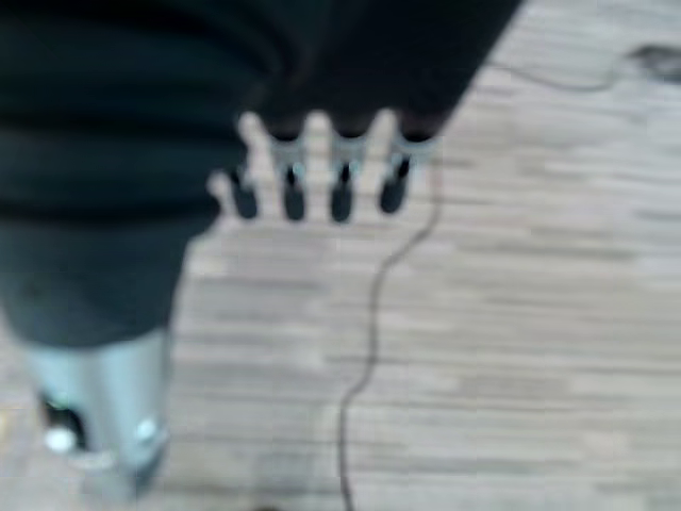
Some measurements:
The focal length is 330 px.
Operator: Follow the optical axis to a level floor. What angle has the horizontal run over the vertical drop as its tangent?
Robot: 28 degrees
